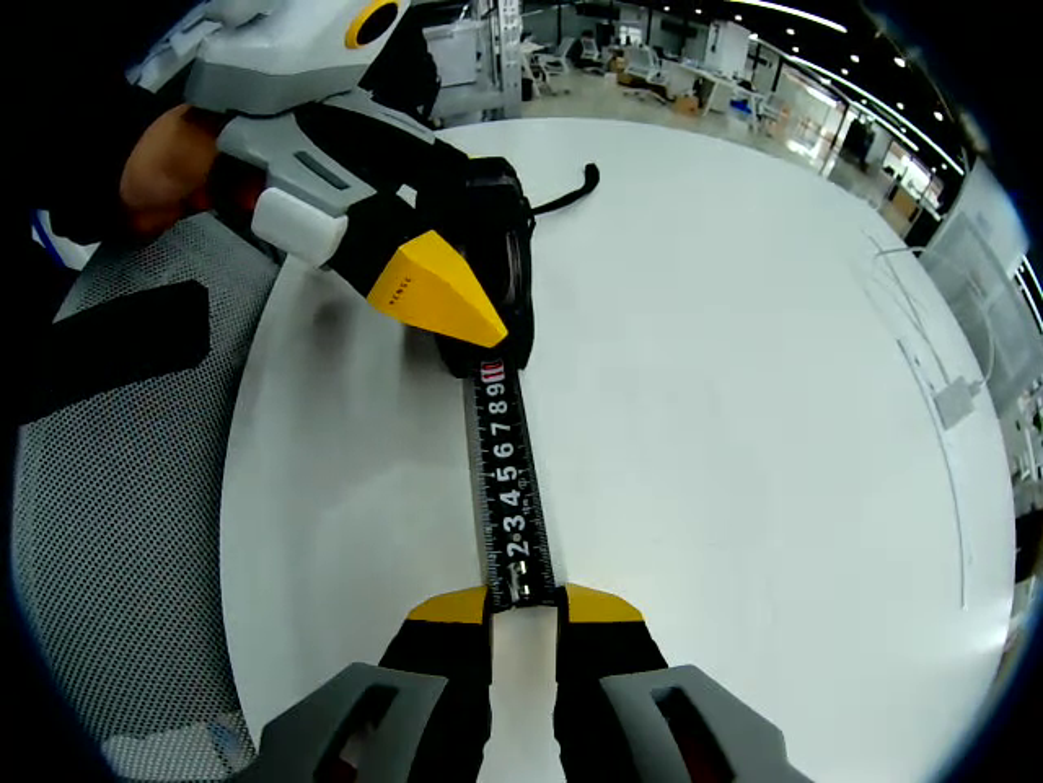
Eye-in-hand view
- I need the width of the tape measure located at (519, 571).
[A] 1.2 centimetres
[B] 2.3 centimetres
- B
